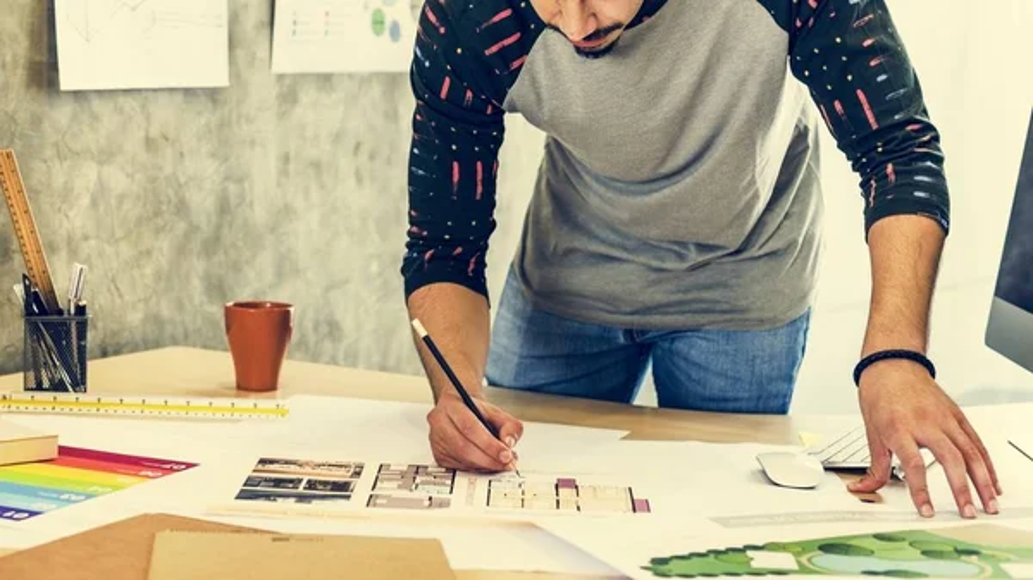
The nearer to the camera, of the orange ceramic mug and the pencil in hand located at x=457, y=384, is the pencil in hand.
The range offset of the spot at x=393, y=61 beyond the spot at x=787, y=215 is 0.59m.
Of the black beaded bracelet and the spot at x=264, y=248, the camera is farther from the spot at x=264, y=248.
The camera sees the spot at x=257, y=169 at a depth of 2.69m.
